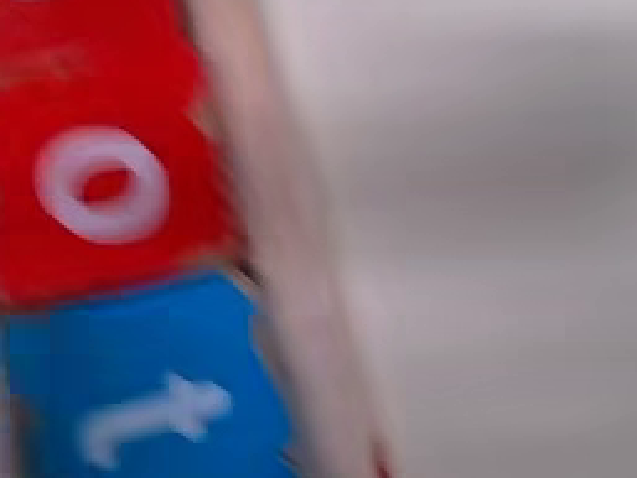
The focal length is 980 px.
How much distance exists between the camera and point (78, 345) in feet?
0.402

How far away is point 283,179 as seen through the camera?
13.9 centimetres

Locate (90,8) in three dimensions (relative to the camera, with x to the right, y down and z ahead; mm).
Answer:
(-32, -32, 137)

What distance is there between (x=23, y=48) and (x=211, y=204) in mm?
34

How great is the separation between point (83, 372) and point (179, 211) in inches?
0.98

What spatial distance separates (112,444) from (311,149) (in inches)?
2.03

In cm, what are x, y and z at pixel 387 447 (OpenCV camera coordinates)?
(0.9, 2.7, 12.9)

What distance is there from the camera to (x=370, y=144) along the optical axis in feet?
0.477

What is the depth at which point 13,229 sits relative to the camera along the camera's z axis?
12.6 centimetres

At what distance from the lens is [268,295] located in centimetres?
13.2

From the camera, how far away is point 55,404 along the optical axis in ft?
0.394

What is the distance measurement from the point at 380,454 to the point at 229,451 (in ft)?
0.066

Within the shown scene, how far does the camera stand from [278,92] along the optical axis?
0.145m

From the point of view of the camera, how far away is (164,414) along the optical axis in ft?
0.400

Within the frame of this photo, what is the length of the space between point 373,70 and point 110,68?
40 millimetres

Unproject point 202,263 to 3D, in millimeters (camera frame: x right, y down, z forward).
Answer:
(-15, 3, 128)

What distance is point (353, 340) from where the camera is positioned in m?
0.134
